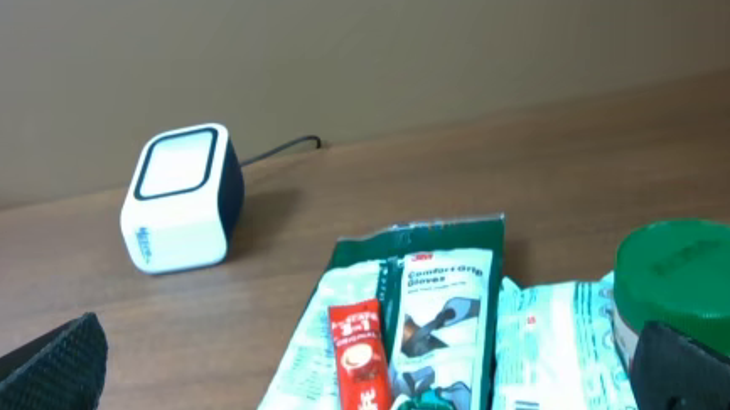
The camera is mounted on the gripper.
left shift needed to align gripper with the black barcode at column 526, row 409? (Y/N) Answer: N
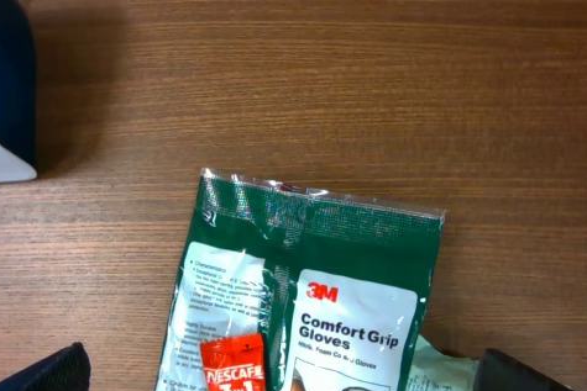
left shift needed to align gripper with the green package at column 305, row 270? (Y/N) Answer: N
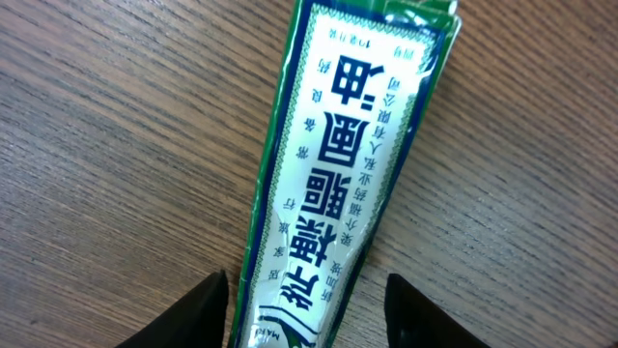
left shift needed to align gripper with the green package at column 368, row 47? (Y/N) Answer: N
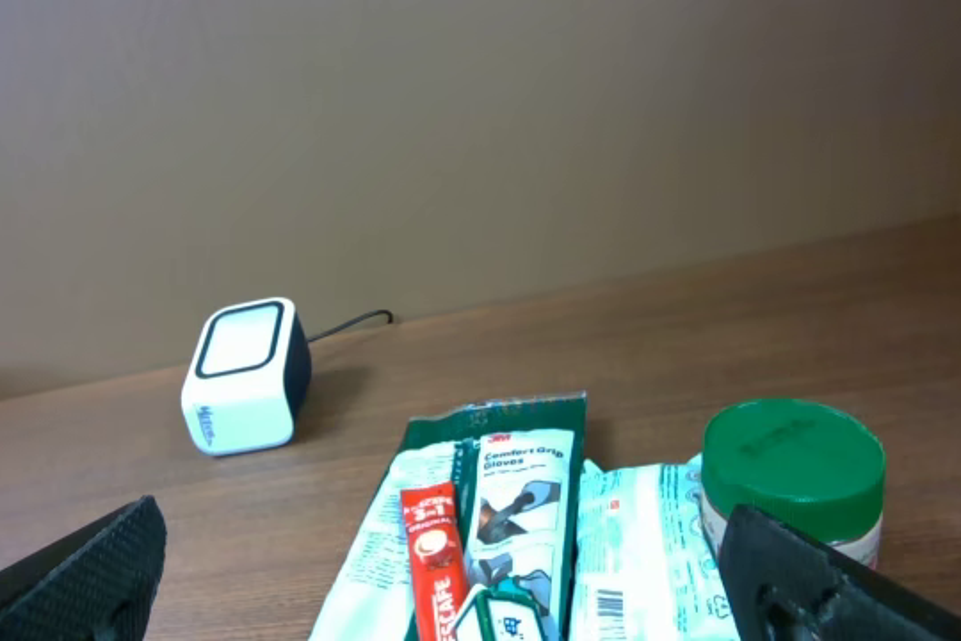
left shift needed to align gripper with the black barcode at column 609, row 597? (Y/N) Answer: N
